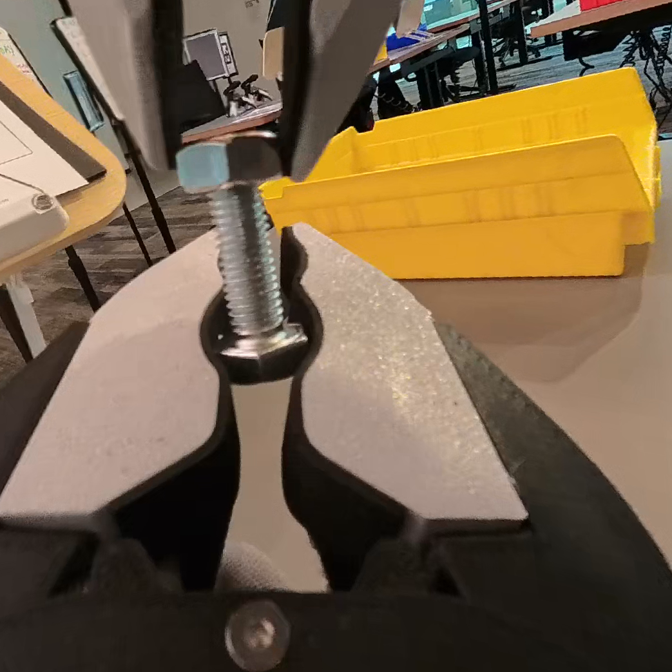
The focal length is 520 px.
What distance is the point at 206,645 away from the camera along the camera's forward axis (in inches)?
2.01

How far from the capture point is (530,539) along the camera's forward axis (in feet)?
0.224

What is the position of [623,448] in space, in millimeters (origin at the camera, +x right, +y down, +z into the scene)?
(127, 47, 267)

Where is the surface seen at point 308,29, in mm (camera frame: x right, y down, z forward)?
(-4, -41, 65)

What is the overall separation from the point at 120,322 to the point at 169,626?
5.3cm

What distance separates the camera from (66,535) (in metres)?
0.061

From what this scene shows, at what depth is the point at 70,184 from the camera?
29.0 cm

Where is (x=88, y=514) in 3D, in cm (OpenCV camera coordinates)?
(-3.1, 2.1, 6.2)

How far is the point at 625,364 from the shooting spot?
313 millimetres

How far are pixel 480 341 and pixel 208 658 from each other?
1.075 feet

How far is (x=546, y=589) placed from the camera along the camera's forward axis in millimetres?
64

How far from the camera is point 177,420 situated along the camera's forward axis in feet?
0.244

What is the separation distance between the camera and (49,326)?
2.698 metres

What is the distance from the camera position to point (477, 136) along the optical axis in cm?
54.5
